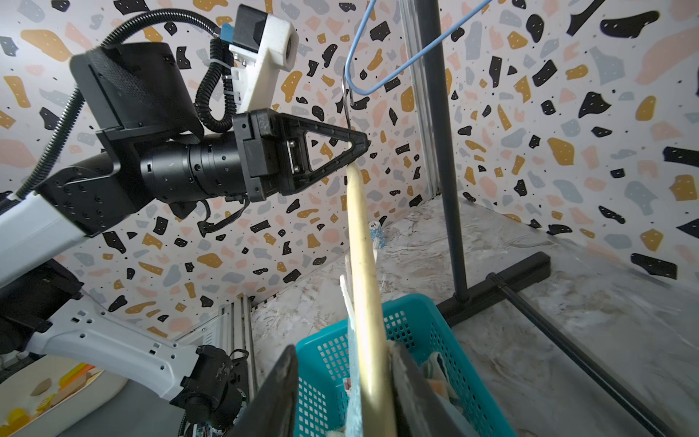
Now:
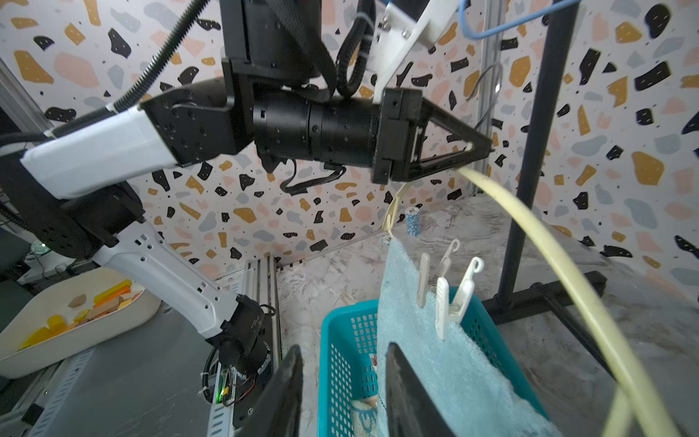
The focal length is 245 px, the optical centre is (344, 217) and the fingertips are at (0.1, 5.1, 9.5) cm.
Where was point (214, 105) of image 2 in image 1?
[102, 173]
